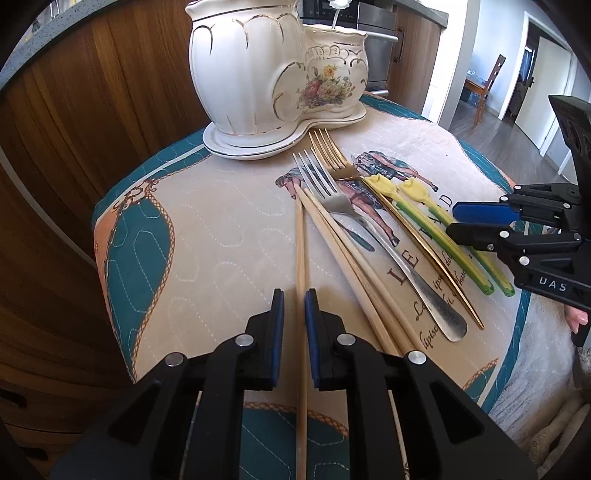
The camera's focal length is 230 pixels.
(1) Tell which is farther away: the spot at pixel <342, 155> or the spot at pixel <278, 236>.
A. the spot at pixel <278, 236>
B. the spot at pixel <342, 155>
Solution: B
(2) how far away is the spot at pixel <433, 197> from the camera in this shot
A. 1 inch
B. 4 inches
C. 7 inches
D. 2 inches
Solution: C
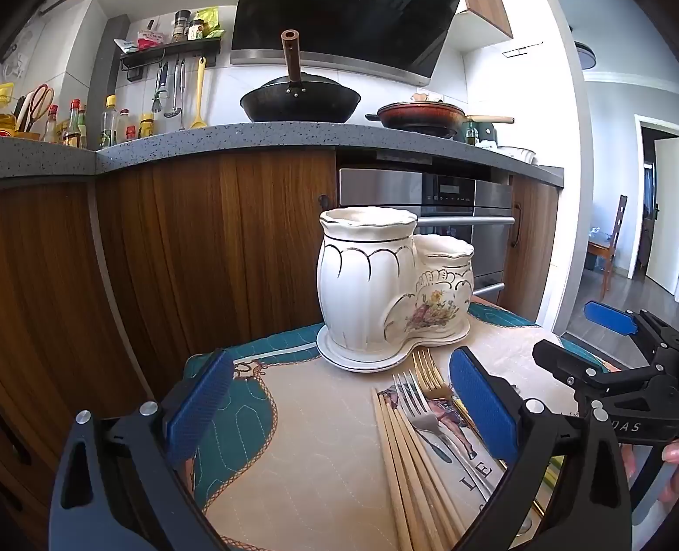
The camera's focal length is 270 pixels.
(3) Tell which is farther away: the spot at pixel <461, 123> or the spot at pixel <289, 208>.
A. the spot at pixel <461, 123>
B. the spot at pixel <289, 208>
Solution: A
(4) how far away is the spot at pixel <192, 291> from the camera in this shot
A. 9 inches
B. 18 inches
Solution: B
